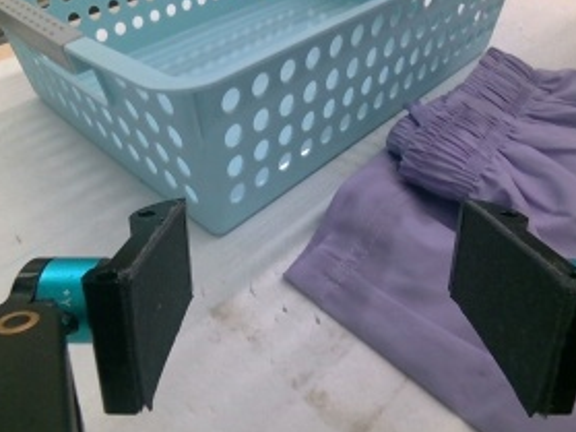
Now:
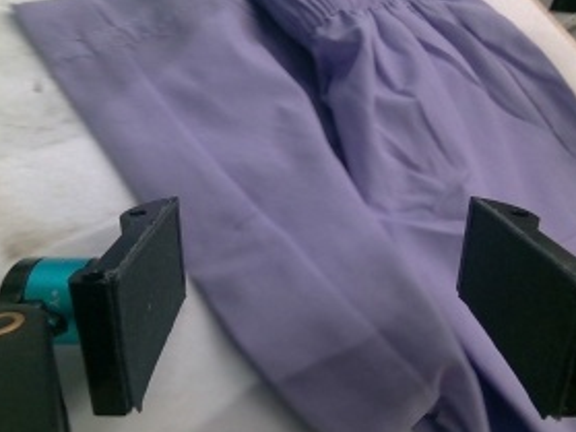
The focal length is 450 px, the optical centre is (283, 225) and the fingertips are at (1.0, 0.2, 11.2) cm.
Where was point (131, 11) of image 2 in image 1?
[346, 244]
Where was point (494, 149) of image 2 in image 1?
out of view
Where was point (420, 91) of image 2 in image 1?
[573, 208]
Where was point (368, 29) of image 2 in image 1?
[507, 176]
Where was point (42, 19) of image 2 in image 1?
[302, 276]
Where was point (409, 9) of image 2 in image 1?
[529, 122]
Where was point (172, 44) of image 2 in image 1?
[381, 257]
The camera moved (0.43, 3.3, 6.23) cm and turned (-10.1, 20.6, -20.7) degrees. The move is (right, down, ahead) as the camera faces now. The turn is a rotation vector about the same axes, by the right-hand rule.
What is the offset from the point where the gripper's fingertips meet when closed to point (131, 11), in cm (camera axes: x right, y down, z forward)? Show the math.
Match in image 1: (346, 244)
Lens distortion: small
Without the rotation = (346, 244) rotated by (10.1, -20.6, 20.7) degrees = (189, 157)
Parallax in y = 157 − 11 = 146 px
Pixels from centre = 157 − 225 = -68 px
Depth = (focal length × move down − pixels from centre × move ahead) / parallax = (450 × 3.3 − (-68) × 6.23) / 146 = (1485 − (-423.64)) / 146 = 1908.64 / 146 = 13.1 cm
Right of the camera = (x − centre x) × depth / focal length = (131 − 283) × 13.1 / 450 = -4.4 cm
Down from the camera = (y − centre y) × depth / focal length = (11 − 225) × 13.1 / 450 = -6.2 cm
Offset = (right, down, depth) − fingertips = (-4.4, -6.2, 13.1) − (1.0, 0.2, 11.2) = (-5.4, -6.4, 1.9) cm
Between the fingers? no
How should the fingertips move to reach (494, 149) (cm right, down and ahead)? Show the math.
Match in image 1: out of view, so can't triangulate
Depth ≈ 19.4 cm
Right of the camera = (x − centre x) × depth / focal length = (494 − 283) × 19.4 / 450 = 9.1 cm
Down from the camera = (y − centre y) × depth / focal length = (149 − 225) × 19.4 / 450 = -3.3 cm
Offset = (right, down, depth) − fingertips = (9.1, -3.3, 19.4) − (1.0, 0.2, 11.2) = (8.1, -3.5, 8.2) cm
Between the fingers? no
